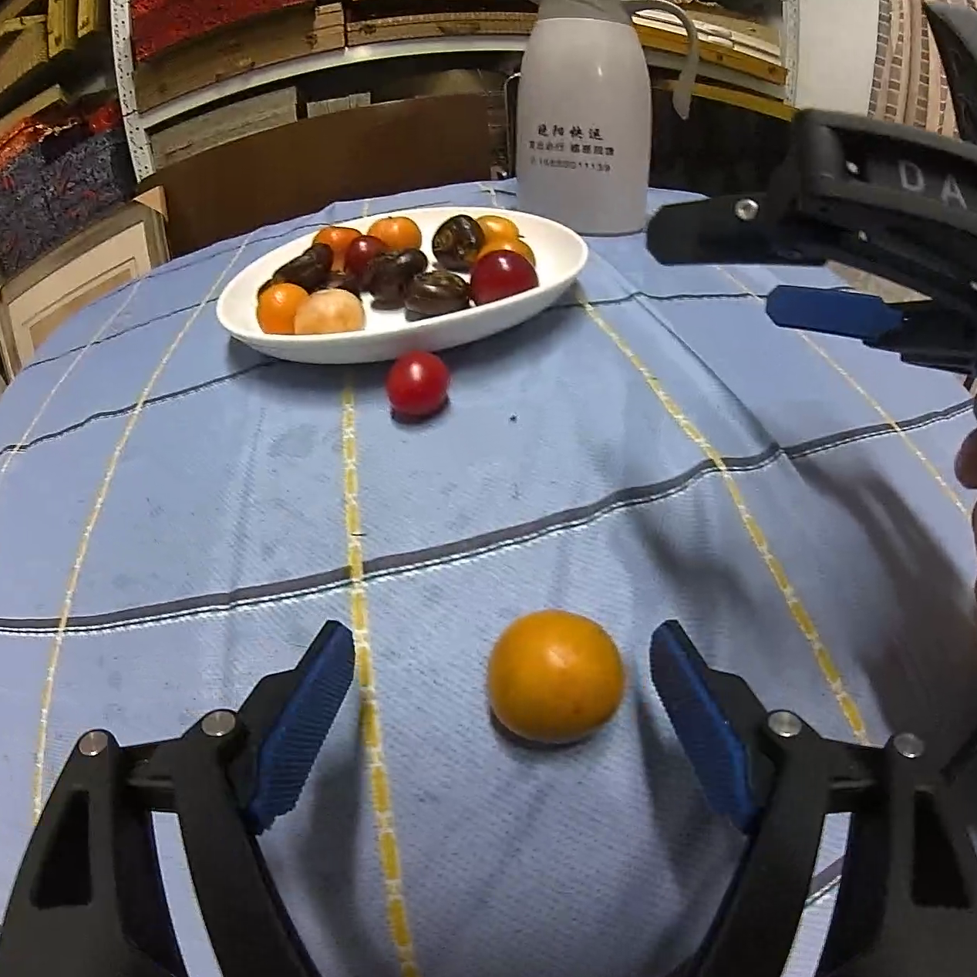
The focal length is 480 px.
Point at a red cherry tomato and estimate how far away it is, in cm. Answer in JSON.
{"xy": [416, 382], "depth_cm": 20.4}
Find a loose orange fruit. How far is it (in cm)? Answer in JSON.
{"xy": [556, 676], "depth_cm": 10.6}
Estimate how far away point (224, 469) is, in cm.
20.3
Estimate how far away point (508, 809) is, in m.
0.113
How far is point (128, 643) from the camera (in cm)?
14.2
